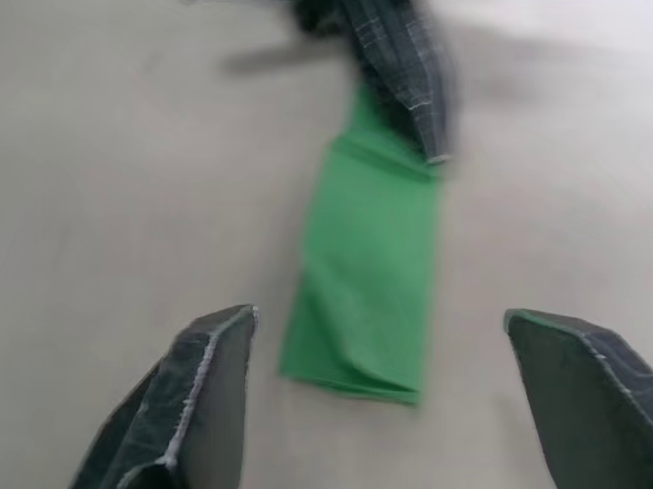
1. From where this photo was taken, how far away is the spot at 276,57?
It's 7 in away.
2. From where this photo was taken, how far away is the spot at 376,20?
It's 6 in away.
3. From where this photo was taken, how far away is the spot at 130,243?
It's 5 in away.
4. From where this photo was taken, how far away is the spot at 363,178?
It's 6 in away.
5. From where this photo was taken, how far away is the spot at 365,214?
It's 5 in away.
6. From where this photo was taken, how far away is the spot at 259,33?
It's 7 in away.
